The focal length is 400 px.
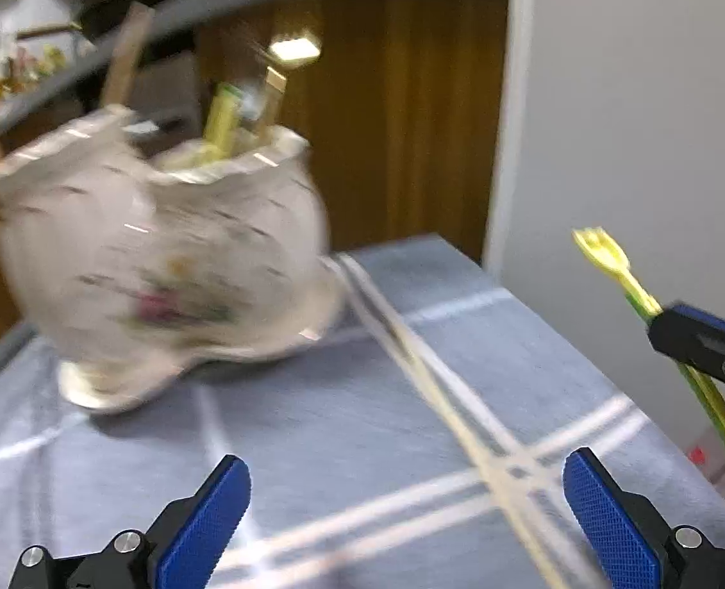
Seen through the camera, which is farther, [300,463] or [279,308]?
[279,308]

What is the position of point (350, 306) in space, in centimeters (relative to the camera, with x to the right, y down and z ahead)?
(-0.8, 0.8, 26.4)

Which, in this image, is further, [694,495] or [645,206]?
[645,206]

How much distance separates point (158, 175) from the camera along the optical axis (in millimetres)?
153

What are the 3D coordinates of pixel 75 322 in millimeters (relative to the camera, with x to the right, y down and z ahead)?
(-129, 7, 143)

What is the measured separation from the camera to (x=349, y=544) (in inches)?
5.27

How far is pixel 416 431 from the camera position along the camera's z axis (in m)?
0.179

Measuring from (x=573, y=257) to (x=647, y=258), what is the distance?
0.062 meters

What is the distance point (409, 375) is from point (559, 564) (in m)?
0.124

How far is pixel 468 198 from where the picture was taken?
1.364ft

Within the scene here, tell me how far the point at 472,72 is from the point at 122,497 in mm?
433

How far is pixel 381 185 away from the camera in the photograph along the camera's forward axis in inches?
17.86

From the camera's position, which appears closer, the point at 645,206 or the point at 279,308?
the point at 279,308

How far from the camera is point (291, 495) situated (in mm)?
154

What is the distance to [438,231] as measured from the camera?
1.485 ft

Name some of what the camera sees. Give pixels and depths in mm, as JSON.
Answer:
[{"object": "grey checked tablecloth", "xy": [343, 437], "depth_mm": 179}, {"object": "white ceramic two-pot utensil holder", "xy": [164, 270], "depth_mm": 162}]

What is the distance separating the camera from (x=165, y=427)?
18.7cm
